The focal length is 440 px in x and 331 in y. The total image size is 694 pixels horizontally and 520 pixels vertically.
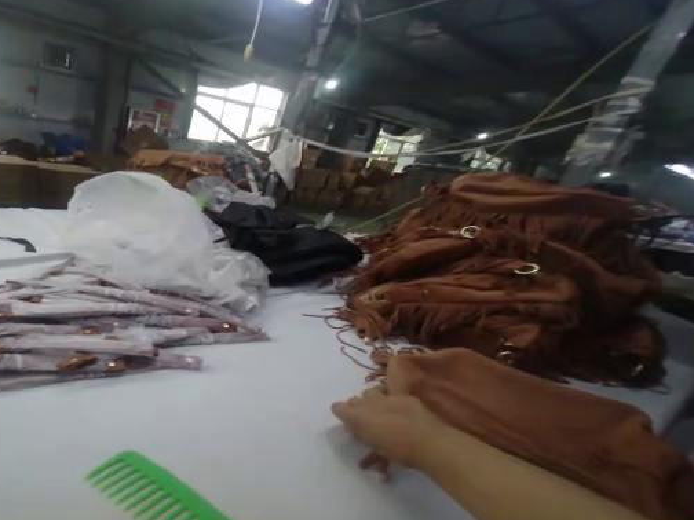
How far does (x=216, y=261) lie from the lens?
81.7cm

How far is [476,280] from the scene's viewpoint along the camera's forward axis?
963 millimetres

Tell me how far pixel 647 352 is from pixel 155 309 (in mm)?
881

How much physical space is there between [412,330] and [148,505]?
668 mm

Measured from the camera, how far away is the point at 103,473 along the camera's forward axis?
1.105ft

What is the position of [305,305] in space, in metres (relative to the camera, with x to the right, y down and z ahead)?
(-0.088, 0.132, 0.988)

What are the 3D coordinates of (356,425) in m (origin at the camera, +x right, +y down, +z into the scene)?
(0.010, 0.225, 0.469)

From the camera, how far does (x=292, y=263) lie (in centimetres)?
112.7

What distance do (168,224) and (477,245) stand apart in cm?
61.7

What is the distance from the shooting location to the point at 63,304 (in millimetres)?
579

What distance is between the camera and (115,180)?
0.697 meters

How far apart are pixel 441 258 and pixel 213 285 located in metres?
0.480

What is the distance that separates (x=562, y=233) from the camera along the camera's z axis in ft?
3.383

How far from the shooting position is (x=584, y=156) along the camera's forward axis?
1367 mm

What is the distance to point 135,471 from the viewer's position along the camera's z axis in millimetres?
350

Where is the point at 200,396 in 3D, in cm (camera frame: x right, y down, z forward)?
(-17.7, 23.3, 52.5)
